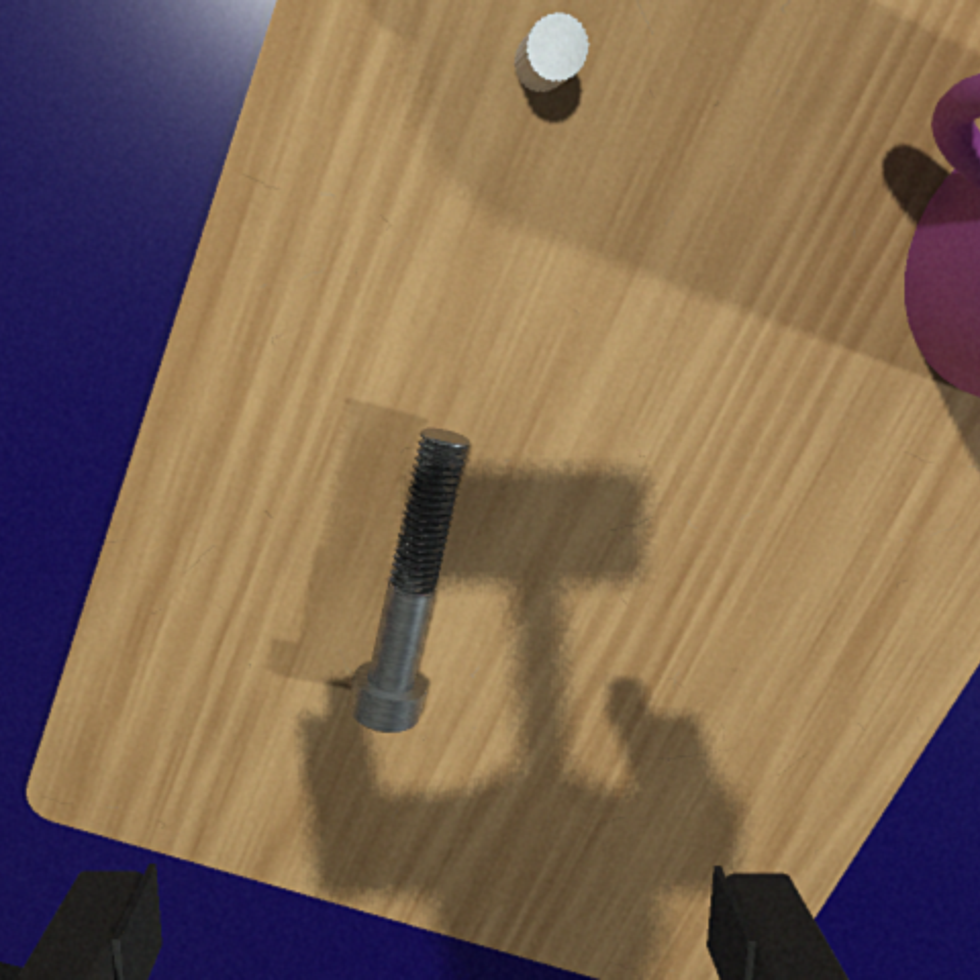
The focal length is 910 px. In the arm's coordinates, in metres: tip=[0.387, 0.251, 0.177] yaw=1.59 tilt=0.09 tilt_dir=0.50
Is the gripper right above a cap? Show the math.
Cap: pixel (552, 52)
Where the gripper would land: (417, 511)
Gap right in the image ≈ 0.033 m
Gap up in the image ≈ 0.128 m
Image right, in the arm's axes = (cos(yaw), sin(yaw)) = (cos(1.59), sin(1.59)) = (-0.019, 1.000)
Image up, in the arm's axes = (-sin(yaw), cos(yaw)) = (-1.000, -0.019)
Move = gap right × image right + gap up × image up = 0.033 × (-0.019, 1.000) + 0.128 × (-1.000, -0.019) = (-0.129, 0.031) m
Goal = tip + move = (0.387, 0.251) + (-0.129, 0.031) = (0.258, 0.282) m
Distance to move = √((-0.129)² + 0.031²) = 0.133 m
Lined up (within 0.02 m)? 0.133 ≥ 0.02, so no
